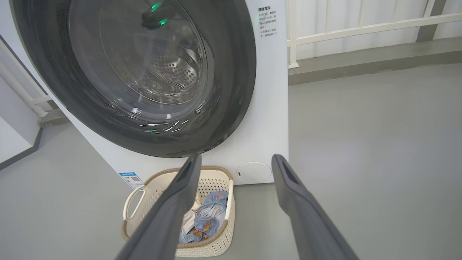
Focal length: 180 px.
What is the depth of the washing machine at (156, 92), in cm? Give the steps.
True size ≈ 52.9 cm
Opposite edges: (47, 92), (287, 92)
Apparent size = 287 - 47 = 240 px
Distance from the camera = focal length · true size / apparent size = 180 · 52.9 / 240 = 39.7 cm
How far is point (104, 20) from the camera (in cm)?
34.7
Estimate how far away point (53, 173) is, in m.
0.928
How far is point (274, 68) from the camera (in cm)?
34.9
